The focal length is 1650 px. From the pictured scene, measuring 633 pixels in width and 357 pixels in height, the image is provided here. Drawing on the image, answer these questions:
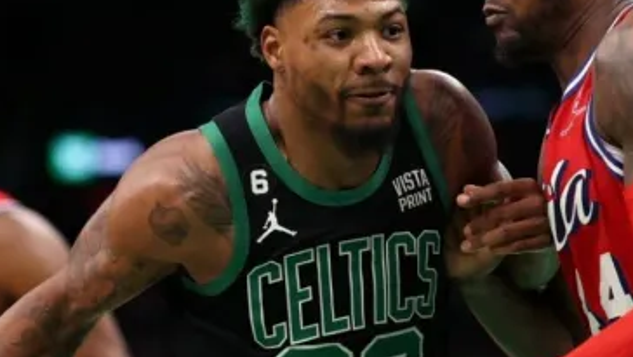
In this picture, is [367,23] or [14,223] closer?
[367,23]

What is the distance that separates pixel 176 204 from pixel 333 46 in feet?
1.72

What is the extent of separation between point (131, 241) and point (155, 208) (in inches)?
4.0

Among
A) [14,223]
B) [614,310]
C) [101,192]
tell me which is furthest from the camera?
[101,192]

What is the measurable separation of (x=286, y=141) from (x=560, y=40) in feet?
2.34

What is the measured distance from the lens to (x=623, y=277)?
11.5 ft

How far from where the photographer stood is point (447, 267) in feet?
13.4

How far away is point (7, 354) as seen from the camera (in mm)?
4097

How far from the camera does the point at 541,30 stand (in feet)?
12.3

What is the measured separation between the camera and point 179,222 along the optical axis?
3.89m

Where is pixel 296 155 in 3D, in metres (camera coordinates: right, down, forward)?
(-0.05, -0.05, 3.97)

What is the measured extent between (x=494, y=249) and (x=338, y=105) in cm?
49

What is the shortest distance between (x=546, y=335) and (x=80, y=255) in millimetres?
1216

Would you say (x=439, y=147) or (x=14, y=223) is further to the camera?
(x=14, y=223)

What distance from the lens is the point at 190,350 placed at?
4.09m

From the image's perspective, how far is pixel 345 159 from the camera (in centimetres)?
395

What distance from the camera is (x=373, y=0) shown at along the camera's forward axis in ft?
12.7

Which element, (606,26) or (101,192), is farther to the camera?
(101,192)

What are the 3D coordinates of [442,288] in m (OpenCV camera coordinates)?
(0.31, 0.27, 4.10)

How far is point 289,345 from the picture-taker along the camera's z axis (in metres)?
3.94

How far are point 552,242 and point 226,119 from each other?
0.86 meters

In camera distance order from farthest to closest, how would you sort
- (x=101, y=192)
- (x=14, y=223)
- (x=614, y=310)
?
(x=101, y=192), (x=14, y=223), (x=614, y=310)

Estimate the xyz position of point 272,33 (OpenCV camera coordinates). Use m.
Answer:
(-0.11, -0.35, 4.02)
